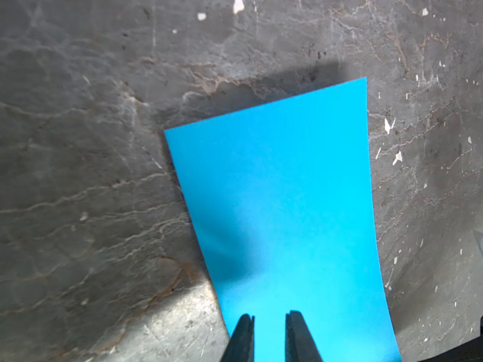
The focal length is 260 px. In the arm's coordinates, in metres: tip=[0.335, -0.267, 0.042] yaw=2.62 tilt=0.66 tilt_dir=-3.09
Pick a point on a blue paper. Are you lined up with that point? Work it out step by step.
Blue paper: at (272, 164)
Going straight down, the gripper lands at: (238, 300)
Gap right in the image ≈ 0.008 m
Gap up in the image ≈ 0.056 m
Image right, in the arm's axes = (cos(yaw), sin(yaw)) = (cos(2.62), sin(2.62)) = (-0.867, 0.498)
Image up, in the arm's axes = (-sin(yaw), cos(yaw)) = (-0.498, -0.867)
Move = gap right × image right + gap up × image up = 0.008 × (-0.867, 0.498) + 0.056 × (-0.498, -0.867) = (-0.035, -0.045) m
New position = tip + move = (0.335, -0.267) + (-0.035, -0.045) = (0.300, -0.312) m
Length of the move = √((-0.035)² + (-0.045)²) = 0.057 m
Lined up (within 0.02 m)? 0.057 ≥ 0.02, so no
